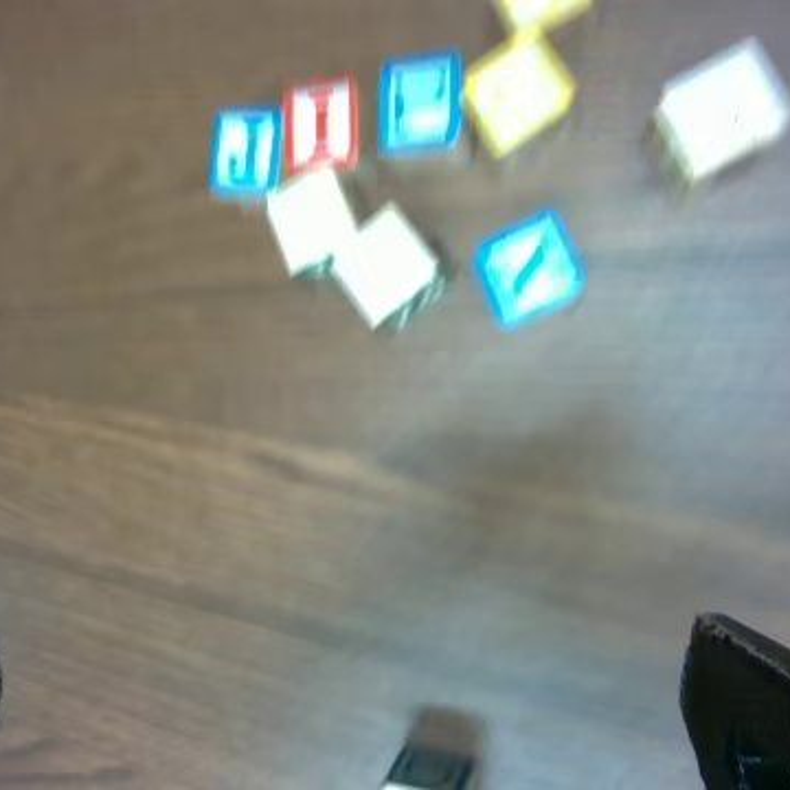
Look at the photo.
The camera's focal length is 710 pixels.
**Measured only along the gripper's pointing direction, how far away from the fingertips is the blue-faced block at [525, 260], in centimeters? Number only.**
16.9

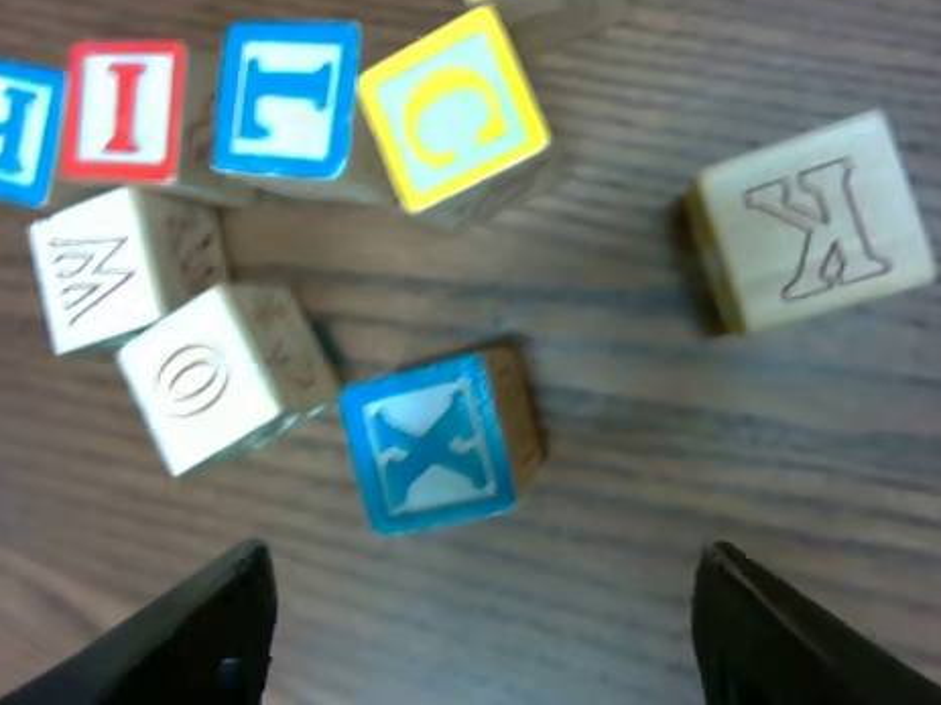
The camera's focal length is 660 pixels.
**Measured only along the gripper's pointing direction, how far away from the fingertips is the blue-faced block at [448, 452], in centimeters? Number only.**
3.0

